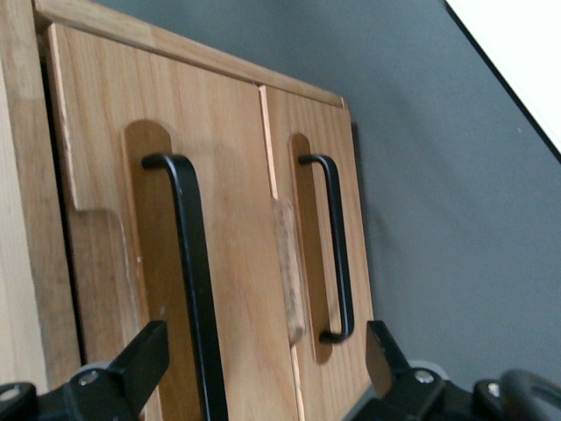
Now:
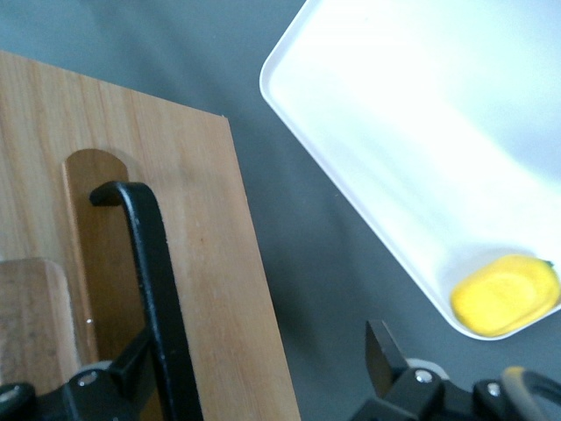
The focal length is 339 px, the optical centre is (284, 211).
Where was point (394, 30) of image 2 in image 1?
out of view
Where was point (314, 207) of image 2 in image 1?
[492, 138]
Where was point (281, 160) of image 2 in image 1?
[455, 74]
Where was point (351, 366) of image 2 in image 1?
[502, 326]
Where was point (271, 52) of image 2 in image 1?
out of view
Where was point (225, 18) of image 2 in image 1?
out of view
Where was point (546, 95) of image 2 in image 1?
out of view
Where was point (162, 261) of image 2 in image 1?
moved
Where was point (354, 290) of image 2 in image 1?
[530, 244]
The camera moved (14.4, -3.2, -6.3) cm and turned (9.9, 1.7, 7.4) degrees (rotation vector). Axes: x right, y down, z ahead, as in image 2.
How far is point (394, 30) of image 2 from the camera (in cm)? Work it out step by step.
In image 1: out of view, so can't triangulate
Estimated depth ~ 32.3 cm
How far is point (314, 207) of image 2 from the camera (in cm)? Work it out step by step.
In image 1: (492, 138)
Lens distortion: small
Without the rotation = (492, 138) rotated by (-9.9, -1.7, -7.4) degrees = (466, 174)
Disparity in x = 466 - 314 = 152 px
Pixels from centre = 466 - 284 = 182 px
Depth = (focal length * move right - pixels from centre * move ahead) / disparity = (339 * 14.4 - 182 * (-6.3)) / 152 = (4881.6 - (-1146.6)) / 152 = 6028.2 / 152 = 39.7 cm
